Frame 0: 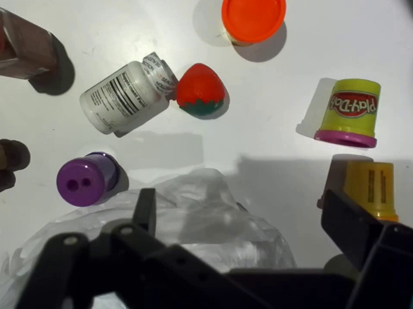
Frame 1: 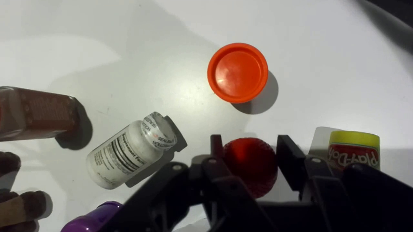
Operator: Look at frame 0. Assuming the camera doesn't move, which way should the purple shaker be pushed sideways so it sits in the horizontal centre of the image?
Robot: Right
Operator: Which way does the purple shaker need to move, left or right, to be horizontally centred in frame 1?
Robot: Right
